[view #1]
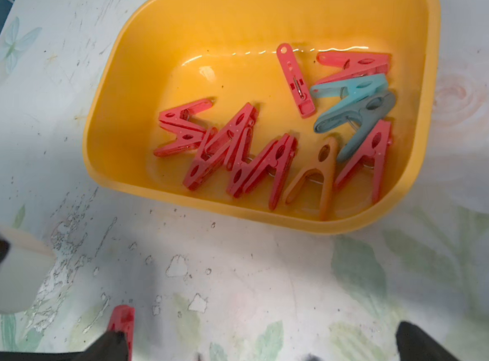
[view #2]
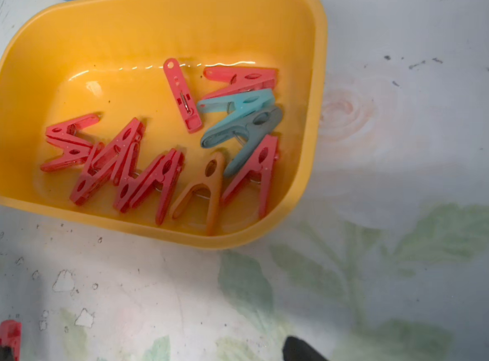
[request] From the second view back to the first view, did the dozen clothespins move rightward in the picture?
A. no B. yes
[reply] B
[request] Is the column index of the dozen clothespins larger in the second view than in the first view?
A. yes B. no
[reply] B
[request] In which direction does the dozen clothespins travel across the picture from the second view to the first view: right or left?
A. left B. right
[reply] B
